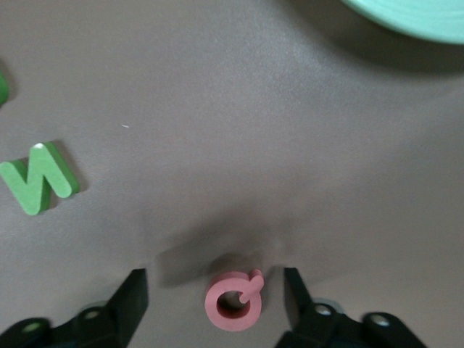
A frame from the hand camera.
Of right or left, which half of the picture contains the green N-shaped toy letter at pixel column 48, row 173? left
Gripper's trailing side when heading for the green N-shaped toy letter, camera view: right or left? right
